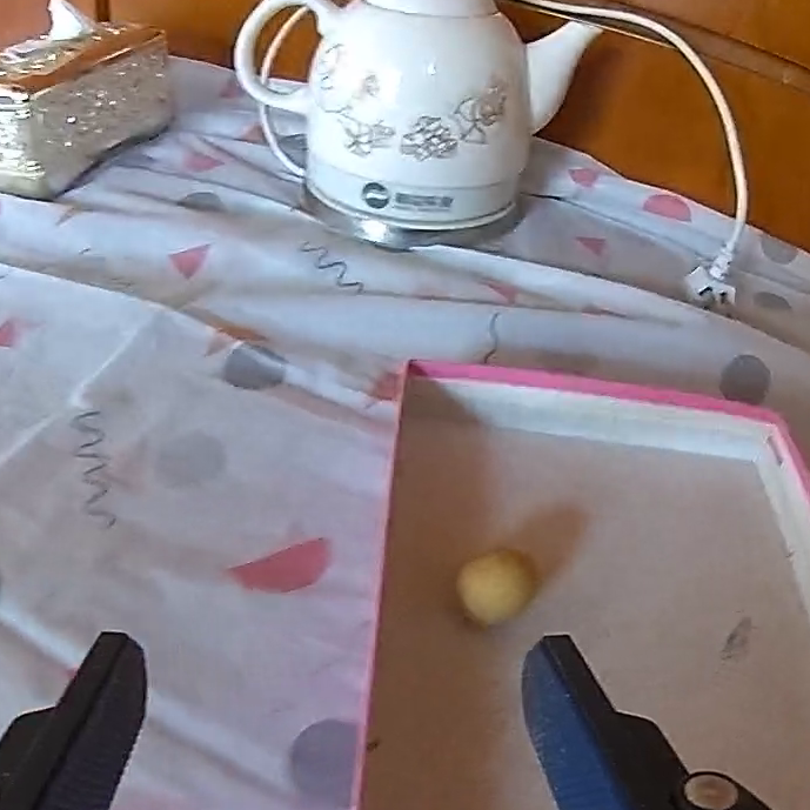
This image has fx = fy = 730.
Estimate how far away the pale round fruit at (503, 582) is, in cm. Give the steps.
Actual size ≈ 2.8 cm
Endpoints: (461, 603), (534, 567)
Size in pixels = √((534 − 461)² + (603 − 567)²) = 81 px
Distance = focal length × actual size / size in pixels = 730 × 2.8 / 81 = 25.2 cm
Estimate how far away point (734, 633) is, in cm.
24.7
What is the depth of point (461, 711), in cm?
22.5
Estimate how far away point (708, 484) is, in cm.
30.1
